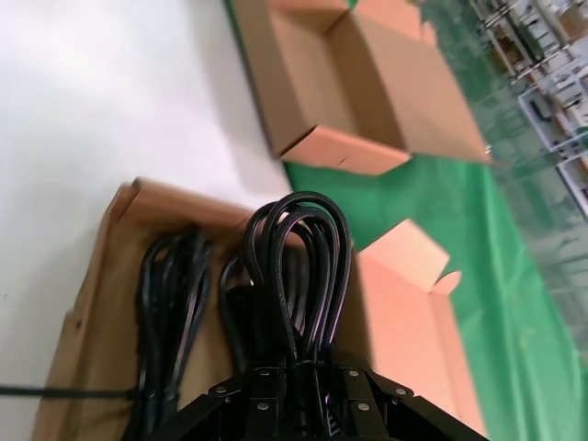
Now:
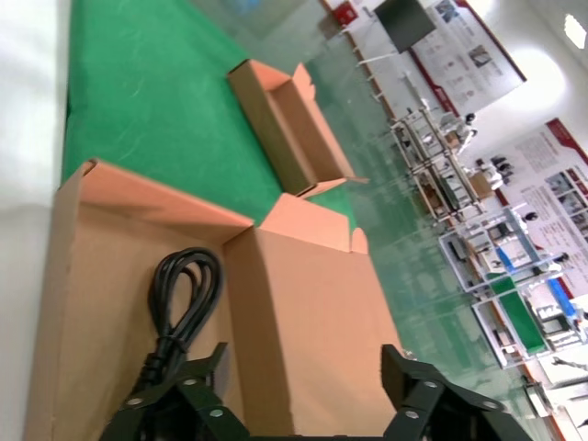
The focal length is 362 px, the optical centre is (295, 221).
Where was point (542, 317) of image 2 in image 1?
out of view
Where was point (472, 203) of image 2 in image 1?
[561, 48]
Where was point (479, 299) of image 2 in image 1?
[565, 157]
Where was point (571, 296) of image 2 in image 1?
out of view
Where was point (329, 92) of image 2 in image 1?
out of view
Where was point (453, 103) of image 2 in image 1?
out of view
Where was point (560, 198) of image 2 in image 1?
out of view
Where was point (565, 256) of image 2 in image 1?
out of view
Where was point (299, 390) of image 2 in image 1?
[399, 110]
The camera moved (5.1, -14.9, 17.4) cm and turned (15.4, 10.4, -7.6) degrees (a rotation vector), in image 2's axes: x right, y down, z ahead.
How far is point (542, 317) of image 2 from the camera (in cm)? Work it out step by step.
Same point in image 1: out of view, so can't triangulate
Estimated depth ~ 411.6 cm
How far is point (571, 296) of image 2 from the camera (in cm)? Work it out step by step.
Same point in image 1: out of view, so can't triangulate
Estimated depth ~ 447.5 cm
